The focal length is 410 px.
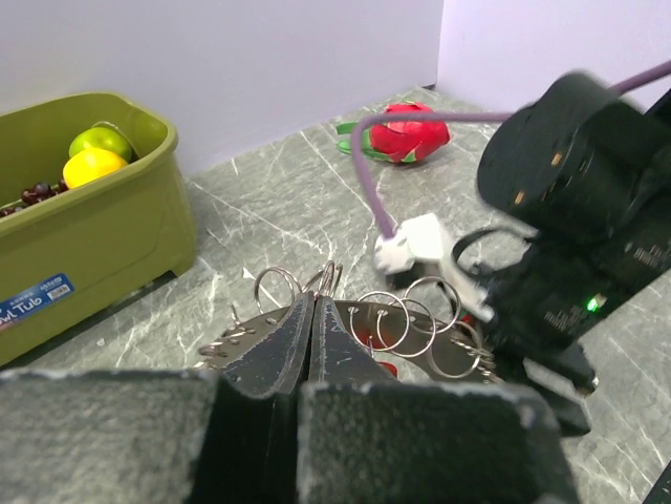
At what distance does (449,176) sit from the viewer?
0.644 m

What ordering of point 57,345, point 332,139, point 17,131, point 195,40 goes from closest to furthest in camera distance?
point 57,345, point 17,131, point 195,40, point 332,139

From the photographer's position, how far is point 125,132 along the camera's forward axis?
57.2 cm

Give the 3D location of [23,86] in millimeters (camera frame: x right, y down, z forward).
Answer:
(-397, -215, 519)

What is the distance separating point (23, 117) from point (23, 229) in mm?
271

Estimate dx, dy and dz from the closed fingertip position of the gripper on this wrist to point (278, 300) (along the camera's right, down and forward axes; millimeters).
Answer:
(-59, 36, 327)

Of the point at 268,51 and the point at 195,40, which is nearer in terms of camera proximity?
the point at 195,40

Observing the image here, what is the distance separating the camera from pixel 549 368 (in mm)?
243

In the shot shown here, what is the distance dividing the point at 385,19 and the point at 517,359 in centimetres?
74.6

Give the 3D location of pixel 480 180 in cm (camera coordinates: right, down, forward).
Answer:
(7.5, -3.8, 21.0)

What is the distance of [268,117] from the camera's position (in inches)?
29.59

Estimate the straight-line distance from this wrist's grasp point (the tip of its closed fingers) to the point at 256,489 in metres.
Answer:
0.096

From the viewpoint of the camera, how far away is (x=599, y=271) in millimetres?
207

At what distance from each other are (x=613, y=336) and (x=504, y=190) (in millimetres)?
315

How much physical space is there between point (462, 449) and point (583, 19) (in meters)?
0.839

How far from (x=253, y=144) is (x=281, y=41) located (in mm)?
182

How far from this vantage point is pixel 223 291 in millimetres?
493

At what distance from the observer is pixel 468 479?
1.14 inches

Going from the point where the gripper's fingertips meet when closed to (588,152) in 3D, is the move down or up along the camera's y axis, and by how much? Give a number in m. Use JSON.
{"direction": "up", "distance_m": 0.060}

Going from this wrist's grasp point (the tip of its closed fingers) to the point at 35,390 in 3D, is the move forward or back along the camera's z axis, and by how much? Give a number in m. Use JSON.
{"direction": "back", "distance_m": 0.116}

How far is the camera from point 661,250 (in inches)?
7.76

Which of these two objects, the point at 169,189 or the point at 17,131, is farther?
the point at 17,131

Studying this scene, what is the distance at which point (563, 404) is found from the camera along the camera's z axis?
252mm

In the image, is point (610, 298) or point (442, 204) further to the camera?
point (442, 204)

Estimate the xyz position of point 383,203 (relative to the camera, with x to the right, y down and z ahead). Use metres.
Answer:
(0.072, -0.076, 0.606)

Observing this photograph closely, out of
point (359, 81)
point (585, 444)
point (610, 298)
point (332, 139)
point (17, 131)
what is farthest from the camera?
point (359, 81)

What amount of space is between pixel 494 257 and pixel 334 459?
513 millimetres
